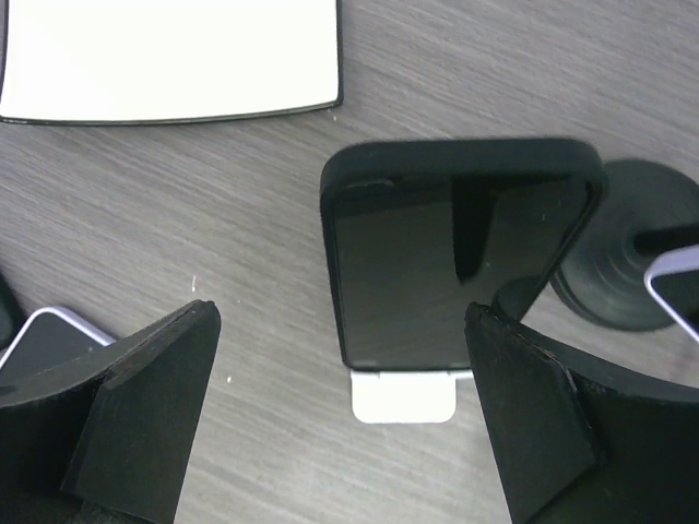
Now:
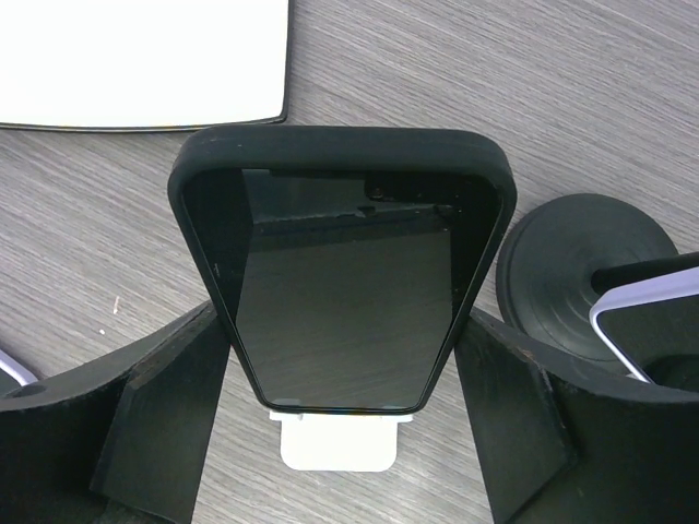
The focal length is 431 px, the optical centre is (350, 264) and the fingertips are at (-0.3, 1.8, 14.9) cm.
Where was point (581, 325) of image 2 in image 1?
[627, 285]
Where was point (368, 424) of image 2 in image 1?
[432, 381]
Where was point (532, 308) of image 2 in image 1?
[577, 268]
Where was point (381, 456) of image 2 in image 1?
[442, 409]
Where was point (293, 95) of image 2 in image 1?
[344, 78]
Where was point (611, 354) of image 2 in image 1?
[666, 315]
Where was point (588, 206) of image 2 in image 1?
[631, 172]
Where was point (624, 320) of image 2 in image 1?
[680, 284]
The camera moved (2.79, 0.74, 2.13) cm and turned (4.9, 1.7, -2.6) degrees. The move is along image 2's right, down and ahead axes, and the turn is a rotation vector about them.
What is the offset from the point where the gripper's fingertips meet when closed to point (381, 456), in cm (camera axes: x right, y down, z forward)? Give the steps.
Same point in image 1: (442, 409)
Lens distortion: small
With the camera's turn undone = (442, 409) rotated by (-4.9, -1.7, 2.6) degrees = (424, 454)
Shift in x = 424 - 381 = 43 px
Pixels from centre = 424 - 350 = 74 px
Depth = (focal length * move right - pixels from centre * move ahead) / shift = (431 * 2.79 - 74 * 2.13) / 43 = (1202.49 - 157.62) / 43 = 1044.87 / 43 = 24.3 cm
Right of the camera = (x - centre x) * depth / focal length = (381 - 350) * 24.3 / 431 = 1.7 cm
Down from the camera = (y - centre y) * depth / focal length = (456 - 264) * 24.3 / 431 = 10.8 cm
From the fingertips = (right, down, depth) - fingertips = (1.7, 10.8, 24.3) - (-0.3, 1.8, 14.9) = (2.0, 9.0, 9.4) cm
Between the fingers? no
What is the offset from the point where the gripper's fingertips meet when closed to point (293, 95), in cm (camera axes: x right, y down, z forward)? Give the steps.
Same point in image 1: (344, 78)
Lens distortion: small
With the camera's turn undone = (344, 78) rotated by (-4.9, -1.7, 2.6) degrees = (339, 120)
Shift in x = 339 - 293 = 46 px
Pixels from centre = 339 - 350 = -11 px
Depth = (focal length * move right - pixels from centre * move ahead) / shift = (431 * 2.79 - (-11) * 2.13) / 46 = (1202.49 - (-23.43)) / 46 = 1225.92 / 46 = 26.7 cm
Right of the camera = (x - centre x) * depth / focal length = (293 - 350) * 26.7 / 431 = -3.5 cm
Down from the camera = (y - centre y) * depth / focal length = (95 - 264) * 26.7 / 431 = -10.5 cm
From the fingertips = (right, down, depth) - fingertips = (-3.5, -10.5, 26.7) - (-0.3, 1.8, 14.9) = (-3.2, -12.3, 11.8) cm
Between the fingers? no
